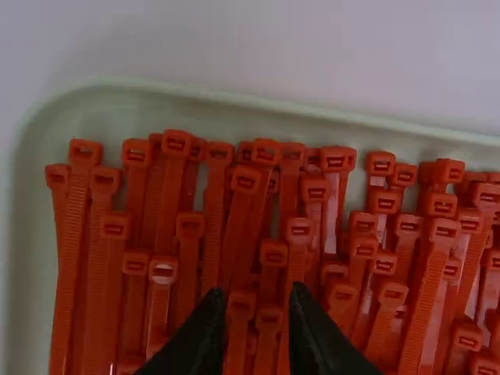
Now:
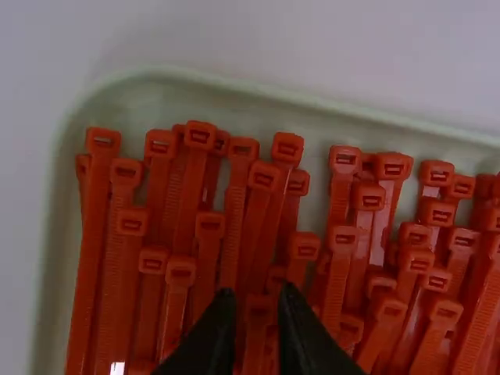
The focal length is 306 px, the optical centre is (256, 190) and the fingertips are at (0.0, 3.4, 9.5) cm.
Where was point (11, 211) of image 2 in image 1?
out of view
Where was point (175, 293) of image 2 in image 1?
[158, 291]
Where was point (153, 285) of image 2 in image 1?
[137, 286]
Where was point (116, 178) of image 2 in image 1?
[95, 186]
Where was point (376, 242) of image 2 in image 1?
[328, 232]
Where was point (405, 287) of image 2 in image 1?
[355, 272]
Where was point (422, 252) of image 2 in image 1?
[366, 239]
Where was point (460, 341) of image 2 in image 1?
[409, 319]
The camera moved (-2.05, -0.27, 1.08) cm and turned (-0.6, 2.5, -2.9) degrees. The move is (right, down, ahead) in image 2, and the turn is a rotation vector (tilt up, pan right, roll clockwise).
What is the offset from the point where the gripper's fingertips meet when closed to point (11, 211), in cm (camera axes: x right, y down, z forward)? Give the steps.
Match in image 1: out of view, so can't triangulate
Depth ≈ 10.5 cm
Right of the camera = (x - centre x) × depth / focal length = (11 - 256) × 10.5 / 306 = -8.4 cm
Down from the camera = (y - centre y) × depth / focal length = (211 - 190) × 10.5 / 306 = 0.7 cm
From the fingertips = (right, down, depth) - fingertips = (-8.4, 0.7, 10.5) - (0.0, 3.4, 9.5) = (-8.4, -2.7, 1.0) cm
If I closed now, would that point be between the fingertips? no
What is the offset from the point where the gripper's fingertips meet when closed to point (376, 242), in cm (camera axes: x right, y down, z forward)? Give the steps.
Match in image 1: (328, 232)
Lens distortion: small
With the camera's turn undone = (328, 232) rotated by (0.6, -2.5, 2.9) degrees = (312, 232)
Parallax in x = 312 - 376 = -64 px
Pixels from centre = 312 - 256 = 56 px
Depth = (focal length × move right - pixels from centre × move ahead) / parallax = (306 × (-2.05) - 56 × 1.08) / (-64) = (-627.3 - 60.48) / (-64) = -687.78 / (-64) = 10.7 cm
Right of the camera = (x - centre x) × depth / focal length = (376 - 256) × 10.7 / 306 = 4.2 cm
Down from the camera = (y - centre y) × depth / focal length = (242 - 190) × 10.7 / 306 = 1.8 cm
From the fingertips = (right, down, depth) - fingertips = (4.2, 1.8, 10.7) - (0.0, 3.4, 9.5) = (4.2, -1.6, 1.2) cm
If I closed now, would that point be between the fingertips? no
